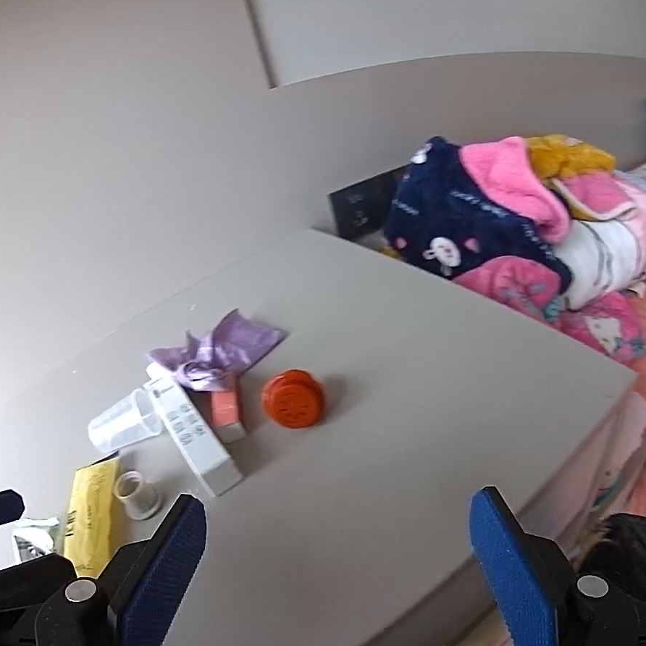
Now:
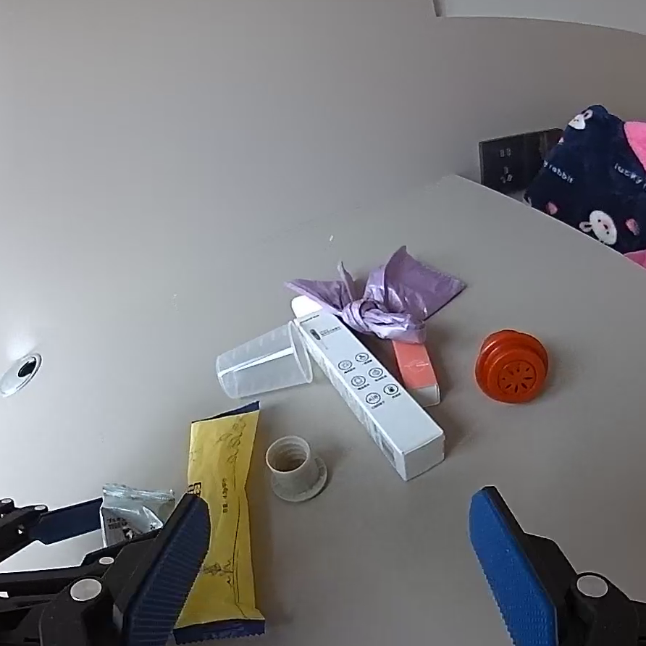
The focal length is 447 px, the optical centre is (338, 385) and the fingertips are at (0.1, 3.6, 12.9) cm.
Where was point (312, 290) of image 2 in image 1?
[161, 357]
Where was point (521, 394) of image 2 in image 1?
[302, 420]
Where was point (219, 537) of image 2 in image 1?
[86, 547]
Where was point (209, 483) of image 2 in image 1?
[80, 510]
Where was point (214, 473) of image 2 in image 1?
[83, 503]
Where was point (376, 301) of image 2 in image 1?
[201, 361]
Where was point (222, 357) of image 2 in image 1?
[95, 420]
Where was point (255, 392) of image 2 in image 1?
[120, 445]
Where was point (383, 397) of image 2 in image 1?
[193, 436]
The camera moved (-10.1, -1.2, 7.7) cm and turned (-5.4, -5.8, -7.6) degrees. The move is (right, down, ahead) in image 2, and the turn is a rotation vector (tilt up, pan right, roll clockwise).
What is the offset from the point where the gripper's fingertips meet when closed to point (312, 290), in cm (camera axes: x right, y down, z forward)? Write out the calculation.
In image 1: (161, 357)
Lens distortion: too large to triangulate
Estimated depth: about 33.8 cm
Right of the camera = (x - centre x) * depth / focal length = (312 - 338) * 33.8 / 447 = -2.0 cm
Down from the camera = (y - centre y) * depth / focal length = (290 - 385) * 33.8 / 447 = -7.2 cm
Offset = (right, down, depth) - fingertips = (-2.0, -7.2, 33.8) - (0.1, 3.6, 12.9) = (-2.1, -10.8, 20.9) cm
Would closing now pinch that exact spot? no
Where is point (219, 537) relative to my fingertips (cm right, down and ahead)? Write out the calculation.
In image 1: (86, 547)
Lens distortion: too large to triangulate
Estimated depth: about 20.7 cm
Right of the camera: about -5.9 cm
Down from the camera: about 7.6 cm
Offset = (right, down, depth) - fingertips = (-5.9, 7.6, 20.7) - (0.1, 3.6, 12.9) = (-6.0, 4.0, 7.8) cm
Would closing now pinch that exact spot? no
